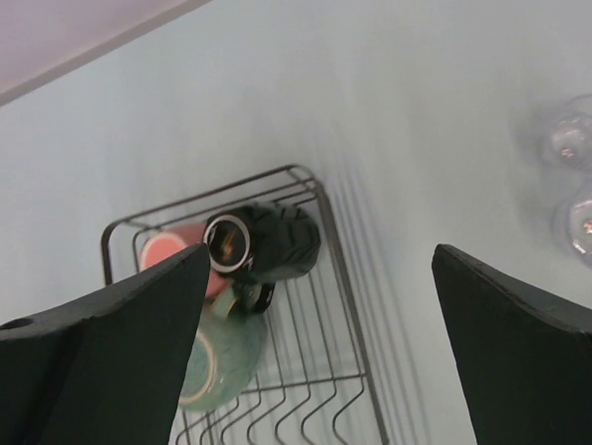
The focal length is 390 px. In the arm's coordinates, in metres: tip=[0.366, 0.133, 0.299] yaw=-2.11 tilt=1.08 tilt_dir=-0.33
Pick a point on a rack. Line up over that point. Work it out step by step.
Rack: at (313, 395)
Going straight down, the gripper lands at: (420, 261)
Error right in the picture ≈ -0.121 m
Error up in the picture ≈ -0.146 m
Picture right, in the arm's axes = (cos(yaw), sin(yaw)) = (cos(-2.11), sin(-2.11)) = (-0.513, -0.858)
Picture up, in the arm's axes = (-sin(yaw), cos(yaw)) = (0.858, -0.513)
Move = error right * picture right + error up * picture up = -0.121 * (-0.513, -0.858) + (-0.146) * (0.858, -0.513) = (-0.063, 0.179) m
Target = tip + move = (0.366, 0.133) + (-0.063, 0.179) = (0.303, 0.312) m
Distance to move = sqrt((-0.063)^2 + 0.179^2) = 0.190 m
Lined up to begin with (within 0.02 m)? 0.190 >= 0.02, so no
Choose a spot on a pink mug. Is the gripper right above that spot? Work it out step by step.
Pink mug: at (166, 242)
Going straight down, the gripper lands at: (420, 261)
Error right in the picture ≈ -0.212 m
Error up in the picture ≈ 0.018 m
Picture right, in the arm's axes = (cos(yaw), sin(yaw)) = (cos(-2.11), sin(-2.11)) = (-0.513, -0.858)
Picture up, in the arm's axes = (-sin(yaw), cos(yaw)) = (0.858, -0.513)
Move = error right * picture right + error up * picture up = -0.212 * (-0.513, -0.858) + 0.018 * (0.858, -0.513) = (0.124, 0.173) m
Target = tip + move = (0.366, 0.133) + (0.124, 0.173) = (0.490, 0.306) m
Distance to move = sqrt(0.124^2 + 0.173^2) = 0.213 m
Lined up (within 0.02 m)? 0.213 >= 0.02, so no
